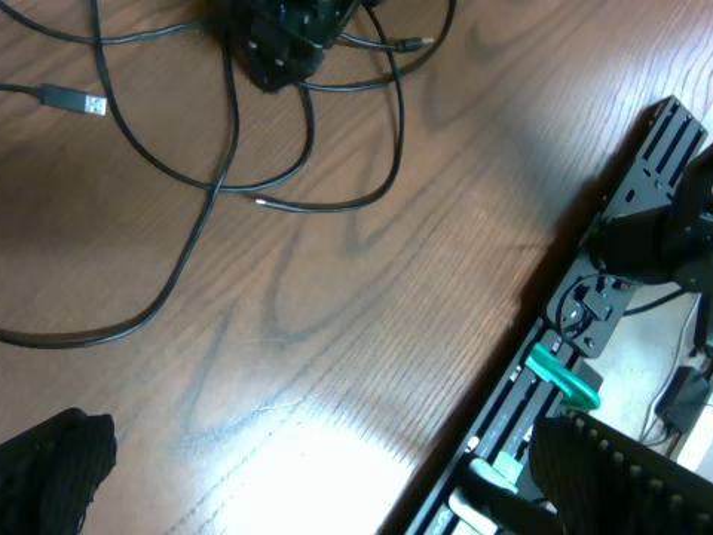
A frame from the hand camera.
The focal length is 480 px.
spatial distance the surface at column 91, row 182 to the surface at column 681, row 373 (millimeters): 1835
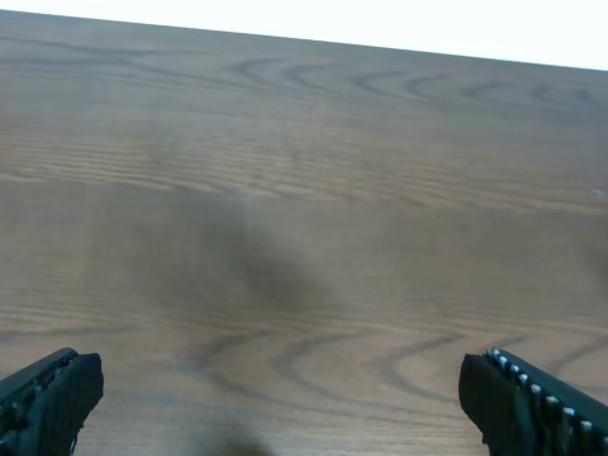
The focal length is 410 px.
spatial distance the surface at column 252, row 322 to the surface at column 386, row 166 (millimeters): 301
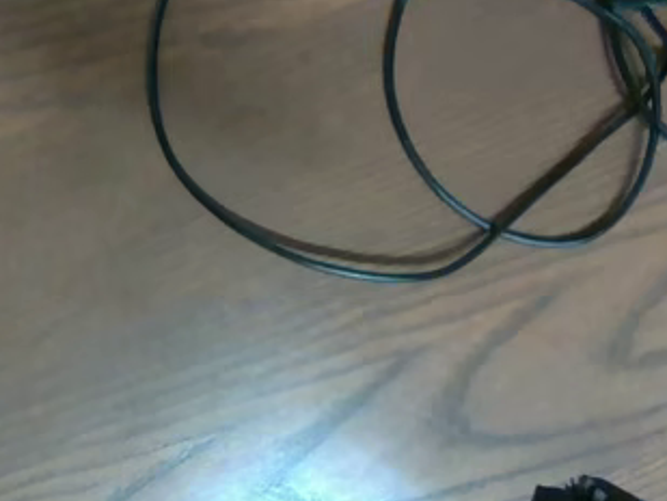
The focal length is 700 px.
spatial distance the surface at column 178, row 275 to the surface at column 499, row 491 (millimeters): 198
